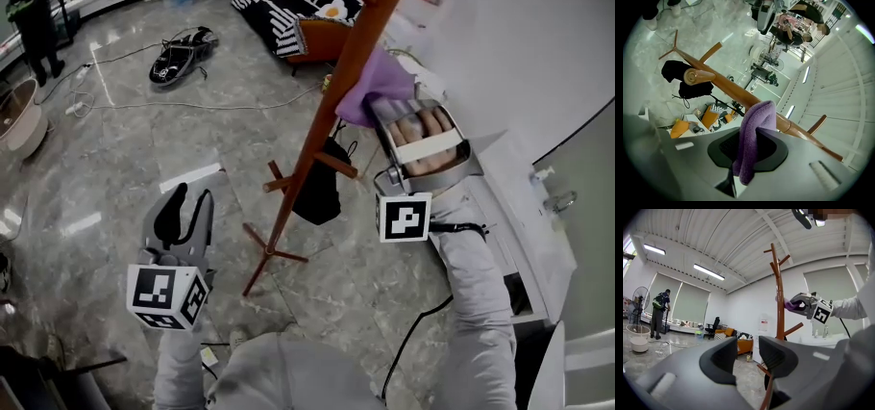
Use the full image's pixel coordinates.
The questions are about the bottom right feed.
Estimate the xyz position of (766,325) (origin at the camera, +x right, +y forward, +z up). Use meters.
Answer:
(0.473, 1.679, -0.421)

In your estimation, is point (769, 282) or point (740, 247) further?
point (769, 282)

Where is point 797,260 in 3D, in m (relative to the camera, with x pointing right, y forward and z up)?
(1.320, 1.235, 1.339)

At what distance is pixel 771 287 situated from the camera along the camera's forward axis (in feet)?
6.330

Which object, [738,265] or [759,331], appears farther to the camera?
[738,265]

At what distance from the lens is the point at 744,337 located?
2.069m

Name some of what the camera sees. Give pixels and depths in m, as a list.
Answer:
- cloth (789, 306): 0.259 m
- pole (780, 283): 0.292 m

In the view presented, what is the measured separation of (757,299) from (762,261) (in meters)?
1.247

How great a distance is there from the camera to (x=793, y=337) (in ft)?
4.166

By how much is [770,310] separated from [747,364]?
1.516 m

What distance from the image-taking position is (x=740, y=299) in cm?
287.9

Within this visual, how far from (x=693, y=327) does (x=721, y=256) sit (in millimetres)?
3230

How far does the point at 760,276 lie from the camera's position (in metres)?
2.085

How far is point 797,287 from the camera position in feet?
4.624

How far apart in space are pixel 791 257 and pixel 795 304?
6.617 ft

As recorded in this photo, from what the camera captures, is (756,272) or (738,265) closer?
(738,265)

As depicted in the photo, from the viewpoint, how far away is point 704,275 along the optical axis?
240.9 centimetres

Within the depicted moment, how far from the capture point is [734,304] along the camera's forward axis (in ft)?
10.097
